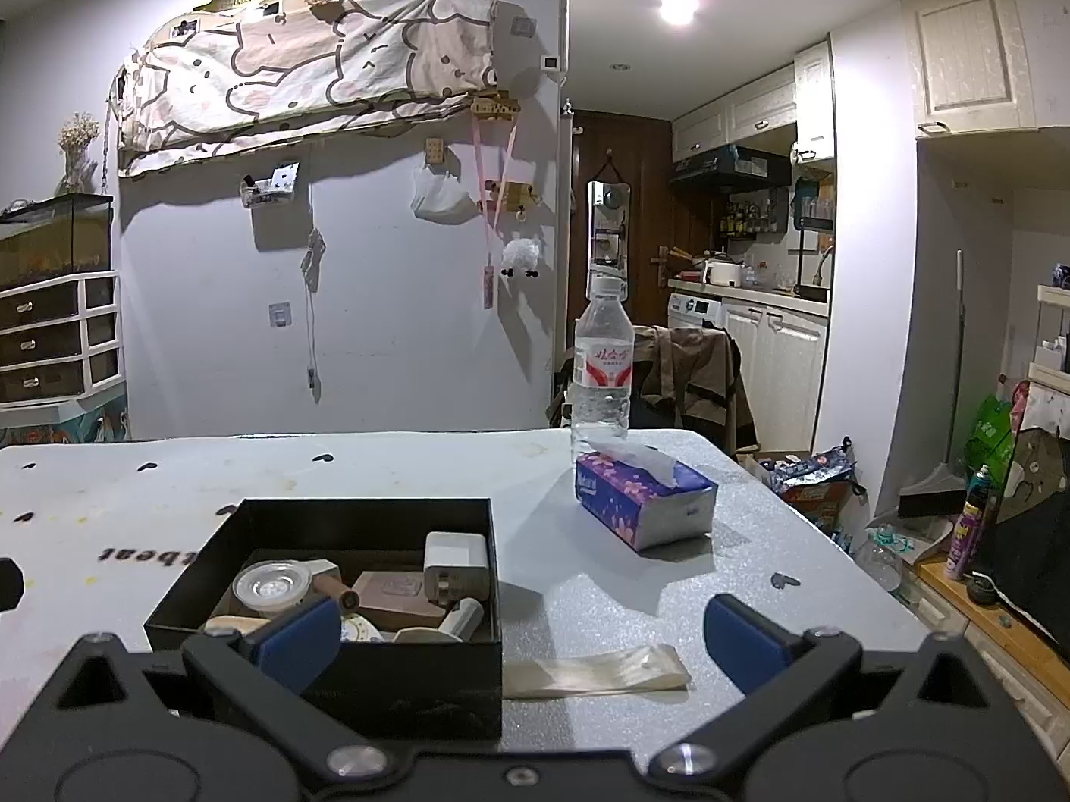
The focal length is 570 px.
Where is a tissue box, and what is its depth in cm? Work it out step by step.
Pixel: (647, 513)
Opposite edges: (637, 550), (647, 470)
Size in pixels = √((647 − 637)² + (550 − 470)²) = 81 px
Real size ≈ 7.3 cm
Depth = focal length × real size / size in pixels = 570 × 7.3 / 81 = 51.4 cm
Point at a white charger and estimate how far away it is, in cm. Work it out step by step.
Pixel: (453, 564)
Opposite edges: (424, 569), (489, 569)
Size in pixels = 489 − 424 = 65 px
Real size ≈ 4.4 cm
Depth = focal length × real size / size in pixels = 570 × 4.4 / 65 = 38.6 cm
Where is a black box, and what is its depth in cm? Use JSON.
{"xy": [428, 690], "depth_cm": 26.5}
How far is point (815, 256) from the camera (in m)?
2.329
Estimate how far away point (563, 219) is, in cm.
124.8
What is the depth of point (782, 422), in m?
2.113
